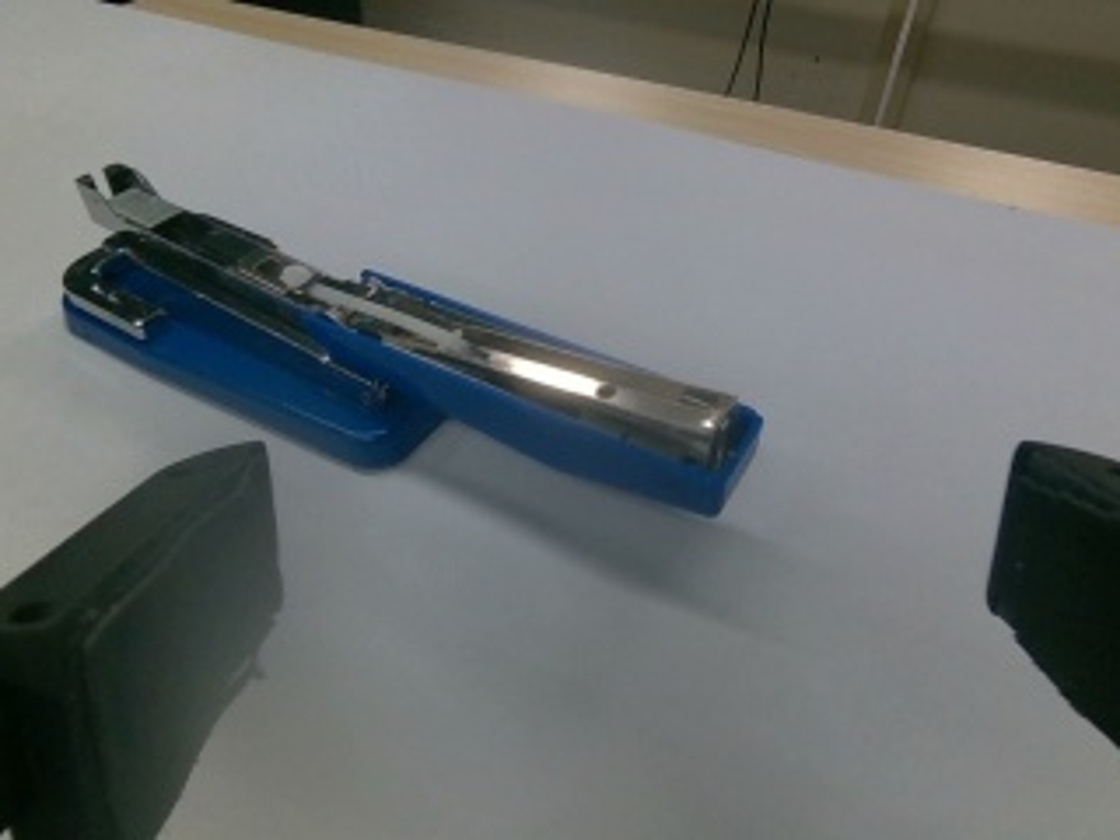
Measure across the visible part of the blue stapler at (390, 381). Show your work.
True size ≈ 4.6 cm
Opposite edges: (360, 463), (424, 293)
Apparent size = √((424 − 360)² + (463 − 293)²) = 182 px
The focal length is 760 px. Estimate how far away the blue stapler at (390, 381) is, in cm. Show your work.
Depth = focal length × true size ÷ apparent size = 760 × 4.6 ÷ 182 = 19.2 cm
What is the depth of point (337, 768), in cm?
14.3
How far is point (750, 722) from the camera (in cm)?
14.9
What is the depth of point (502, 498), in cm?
18.9
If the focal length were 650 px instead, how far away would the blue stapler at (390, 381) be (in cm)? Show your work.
Depth = focal length × true size ÷ apparent size = 650 × 4.6 ÷ 182 = 16.4 cm
